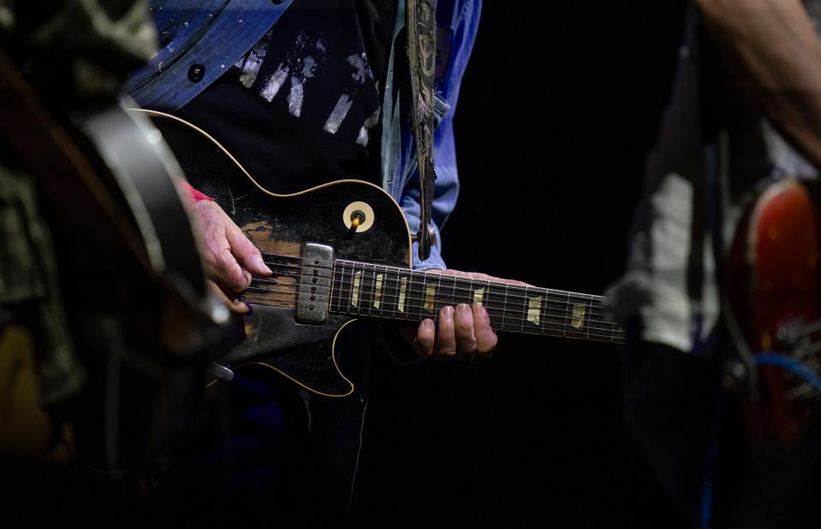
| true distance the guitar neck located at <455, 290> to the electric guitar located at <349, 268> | 0.12 m |
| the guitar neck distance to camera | 1.44 m |
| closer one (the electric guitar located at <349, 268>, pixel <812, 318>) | pixel <812, 318> |
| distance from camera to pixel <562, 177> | 1.82 m |
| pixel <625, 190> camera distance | 1.81 m |
